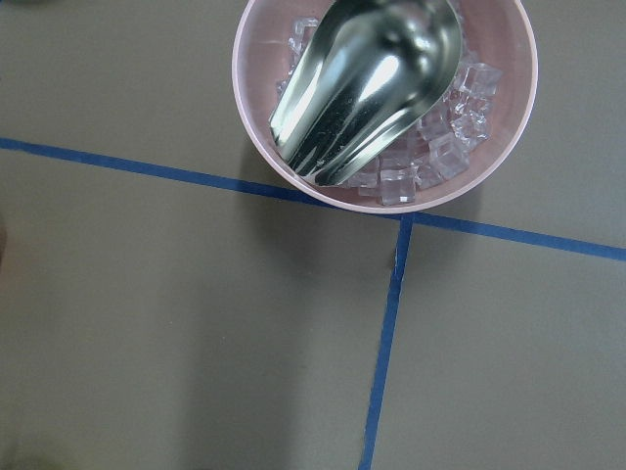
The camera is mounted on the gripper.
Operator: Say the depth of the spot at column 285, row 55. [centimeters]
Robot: 35.5 cm
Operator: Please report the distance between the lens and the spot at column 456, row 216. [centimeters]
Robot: 37.9 cm
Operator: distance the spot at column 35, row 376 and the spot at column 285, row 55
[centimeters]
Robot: 33.4 cm
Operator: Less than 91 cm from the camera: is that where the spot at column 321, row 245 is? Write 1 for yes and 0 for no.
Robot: 1
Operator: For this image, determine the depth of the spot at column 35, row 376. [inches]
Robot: 14.8 in
